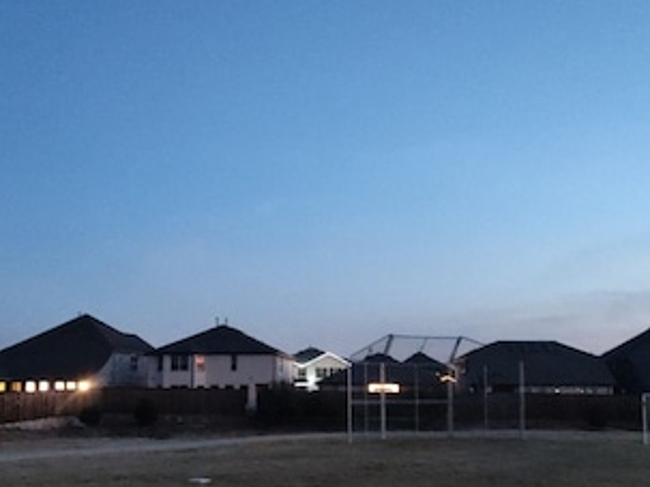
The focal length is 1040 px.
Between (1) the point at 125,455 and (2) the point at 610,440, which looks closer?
(1) the point at 125,455

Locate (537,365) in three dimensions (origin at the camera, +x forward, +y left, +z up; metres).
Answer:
(77.39, -15.83, -9.16)

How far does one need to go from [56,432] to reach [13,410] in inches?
169

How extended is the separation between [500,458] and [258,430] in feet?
81.2

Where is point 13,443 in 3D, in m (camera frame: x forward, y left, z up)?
(40.68, 12.34, -7.92)

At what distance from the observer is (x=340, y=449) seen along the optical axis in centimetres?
3467

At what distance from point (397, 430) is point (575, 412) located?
12.0 m

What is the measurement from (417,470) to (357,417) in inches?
1271

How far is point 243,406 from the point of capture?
202 ft

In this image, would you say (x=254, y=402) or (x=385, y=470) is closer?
(x=385, y=470)

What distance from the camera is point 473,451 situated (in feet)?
110

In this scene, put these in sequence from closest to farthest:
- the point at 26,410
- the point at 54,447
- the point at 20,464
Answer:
the point at 20,464
the point at 54,447
the point at 26,410

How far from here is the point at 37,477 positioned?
2273 cm

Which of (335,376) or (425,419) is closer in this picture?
(425,419)

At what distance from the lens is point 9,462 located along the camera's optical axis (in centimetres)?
2801

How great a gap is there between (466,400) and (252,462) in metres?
28.6

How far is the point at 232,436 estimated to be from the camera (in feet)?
155

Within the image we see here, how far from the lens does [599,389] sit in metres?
77.6

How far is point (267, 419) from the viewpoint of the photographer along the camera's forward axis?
2322 inches

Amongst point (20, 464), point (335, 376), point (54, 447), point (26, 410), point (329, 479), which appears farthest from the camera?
point (335, 376)

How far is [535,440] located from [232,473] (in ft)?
63.4

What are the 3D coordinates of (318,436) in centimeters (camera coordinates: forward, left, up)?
(4472, 28, -839)

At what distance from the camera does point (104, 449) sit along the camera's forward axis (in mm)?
34610
